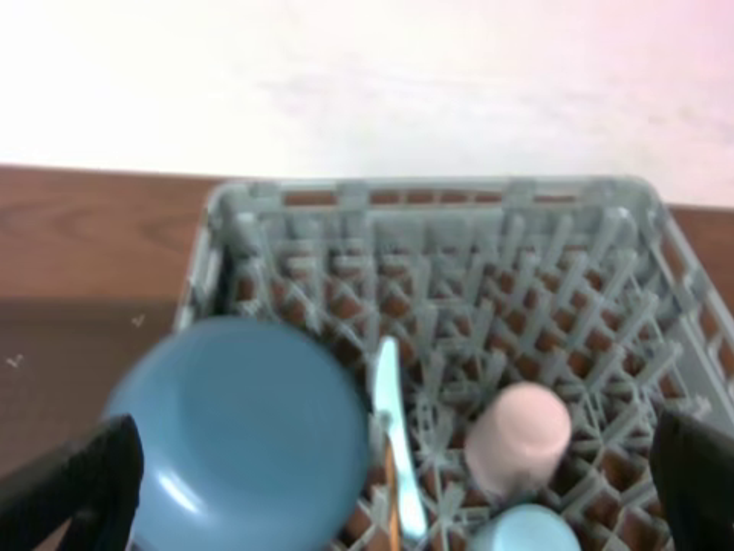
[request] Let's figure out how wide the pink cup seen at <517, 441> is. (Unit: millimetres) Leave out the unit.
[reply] 65
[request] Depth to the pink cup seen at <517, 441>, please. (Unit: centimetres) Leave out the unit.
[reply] 35.7
